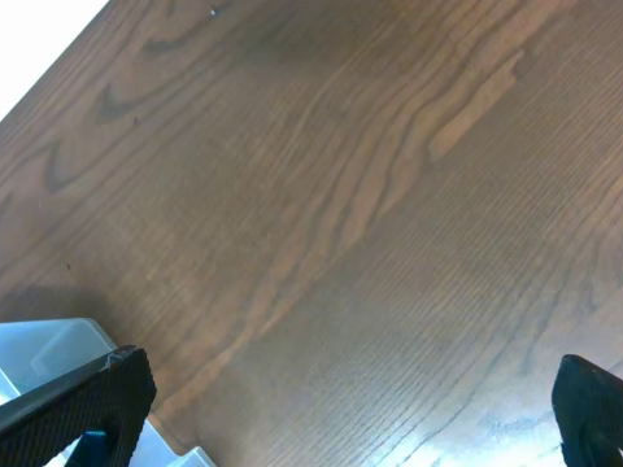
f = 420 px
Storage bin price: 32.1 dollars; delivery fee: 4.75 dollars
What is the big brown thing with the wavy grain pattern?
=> It looks like a wooden tabletop.
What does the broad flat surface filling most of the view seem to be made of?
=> Wood, or a wood-look finish
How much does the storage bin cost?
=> 32.1 dollars
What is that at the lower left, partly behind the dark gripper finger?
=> A translucent plastic container
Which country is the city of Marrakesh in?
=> Marrakesh is in Morocco.
Please tell me the depth of the container located at (25, 350) as seen from the camera.
=> 350 mm
